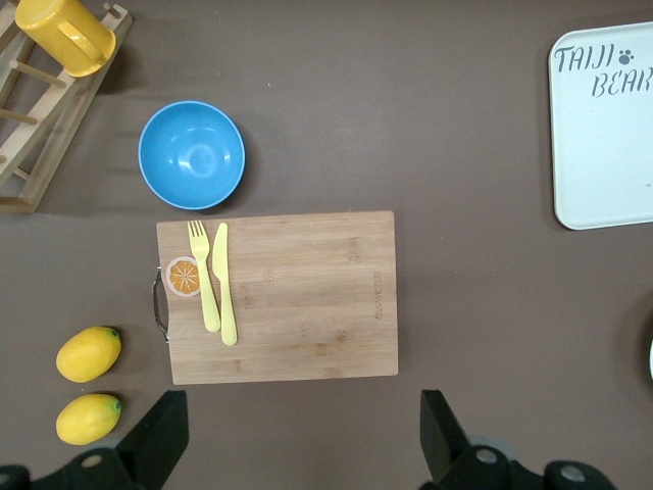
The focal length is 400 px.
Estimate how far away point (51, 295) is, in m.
0.570
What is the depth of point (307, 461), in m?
0.600
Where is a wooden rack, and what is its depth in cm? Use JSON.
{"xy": [55, 116], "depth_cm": 48.3}
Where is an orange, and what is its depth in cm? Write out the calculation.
Position in the image: (182, 276)
Edge pixels: (180, 256), (183, 296)
Span in the image = sqrt((183 - 180)^2 + (296 - 256)^2) = 40 px
Physical span: about 5.6 cm
Distance = focal length * physical span / span in the image = 400 * 5.6 / 40 = 56.0 cm
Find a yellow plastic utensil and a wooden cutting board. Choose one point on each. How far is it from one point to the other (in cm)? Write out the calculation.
Yellow plastic utensil: pixel (200, 247), depth: about 54.3 cm
Wooden cutting board: pixel (313, 281), depth: about 55.4 cm
Offset in the image plane: about 16.2 cm
Depth offset = 55.4 - 54.3 = 1.1 cm
Straight-line distance = sqrt(offset in the image plane^2 + depth offset^2) = sqrt(16.2^2 + 1.1^2) = 16.2 cm
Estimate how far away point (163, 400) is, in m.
0.140
